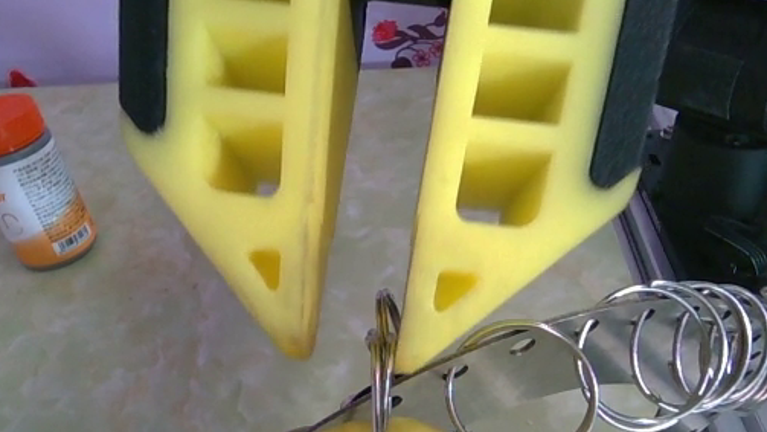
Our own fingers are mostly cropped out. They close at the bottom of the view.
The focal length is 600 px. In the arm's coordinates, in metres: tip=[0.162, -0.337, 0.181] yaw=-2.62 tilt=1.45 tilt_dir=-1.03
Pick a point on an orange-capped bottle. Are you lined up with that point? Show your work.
Orange-capped bottle: pixel (23, 179)
Going straight down, the gripper lands at: (377, 414)
Offset right in the image ≈ -0.234 m
Offset up in the image ≈ 0.251 m
Image right, in the arm's axes = (cos(yaw), sin(yaw)) = (cos(-2.62), sin(-2.62)) = (-0.867, -0.498)
Image up, in the arm's axes = (-sin(yaw), cos(yaw)) = (0.498, -0.867)
Move = offset right · image right + offset up · image up = -0.234 · (-0.867, -0.498) + 0.251 · (0.498, -0.867) = (0.328, -0.101) m
Target = tip + move = (0.162, -0.337) + (0.328, -0.101) = (0.490, -0.438) m
Length of the move = √(0.328² + (-0.101)²) = 0.343 m
Lined up (within 0.02 m)? 0.343 ≥ 0.02, so no
